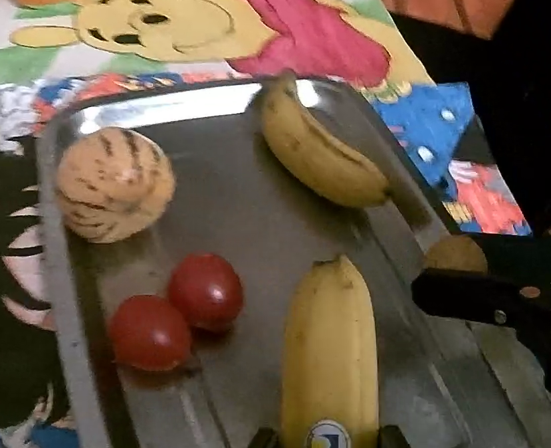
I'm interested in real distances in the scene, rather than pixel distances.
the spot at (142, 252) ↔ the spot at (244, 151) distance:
9.4 centimetres.
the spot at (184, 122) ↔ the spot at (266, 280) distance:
12.3 centimetres.
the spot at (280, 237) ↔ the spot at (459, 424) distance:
12.6 centimetres.
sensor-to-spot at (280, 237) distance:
25.1 centimetres.
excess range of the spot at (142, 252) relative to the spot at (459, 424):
3.2 centimetres.
